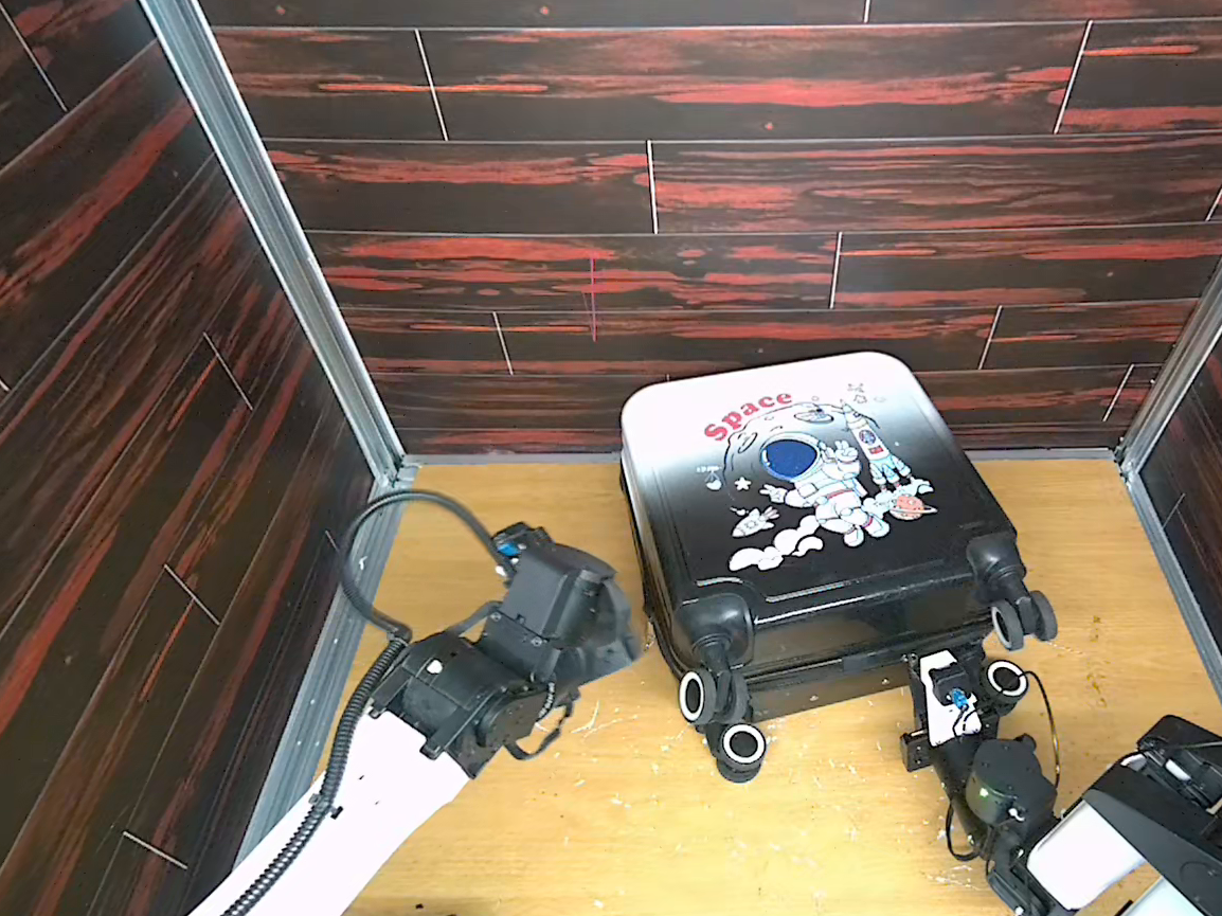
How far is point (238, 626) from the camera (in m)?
0.89
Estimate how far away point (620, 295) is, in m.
1.02
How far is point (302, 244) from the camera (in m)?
0.97
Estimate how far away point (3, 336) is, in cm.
59.6
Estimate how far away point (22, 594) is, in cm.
61.6
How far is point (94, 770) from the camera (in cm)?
68.6
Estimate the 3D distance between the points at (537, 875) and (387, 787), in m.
0.46
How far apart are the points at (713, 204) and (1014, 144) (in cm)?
34.7
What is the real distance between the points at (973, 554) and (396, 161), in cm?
78.3
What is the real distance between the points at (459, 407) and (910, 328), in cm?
66.9
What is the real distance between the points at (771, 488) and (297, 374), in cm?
64.9
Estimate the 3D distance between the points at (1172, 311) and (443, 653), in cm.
103.7
